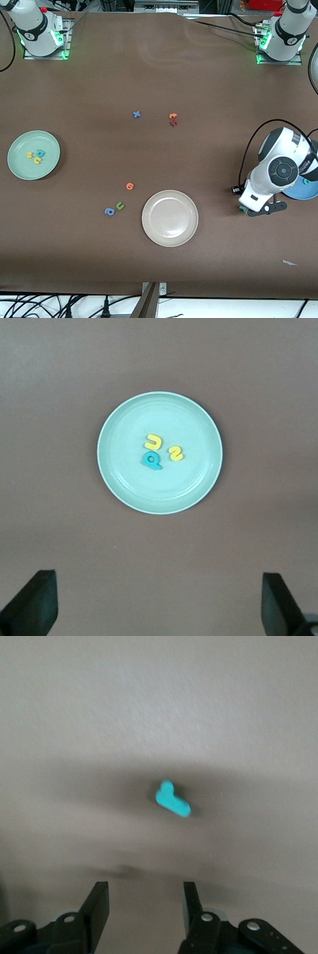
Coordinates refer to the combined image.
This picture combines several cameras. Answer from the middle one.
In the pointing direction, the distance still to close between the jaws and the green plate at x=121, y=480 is 413mm.
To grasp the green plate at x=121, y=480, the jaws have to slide left.
